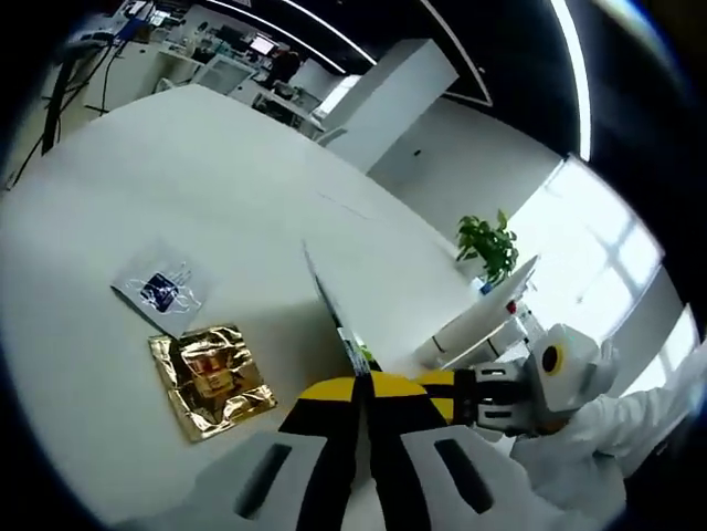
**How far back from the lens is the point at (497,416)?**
roughly 5.6 inches

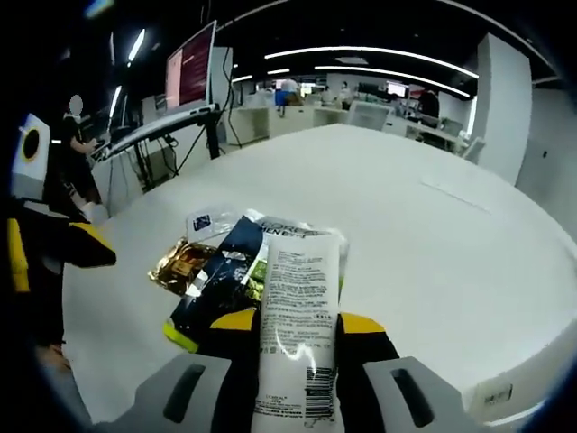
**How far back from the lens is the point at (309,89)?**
roughly 170.1 inches

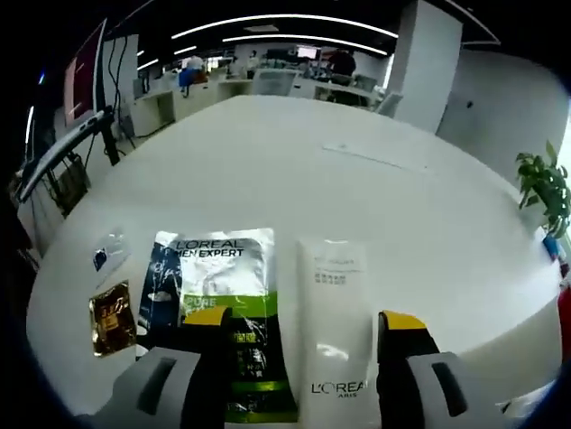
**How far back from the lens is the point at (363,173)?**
roughly 11.0 inches

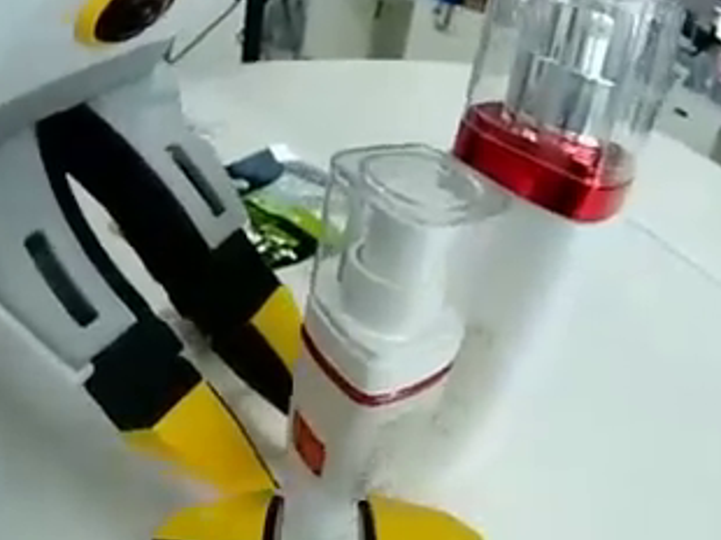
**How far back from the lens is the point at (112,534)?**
roughly 5.1 inches

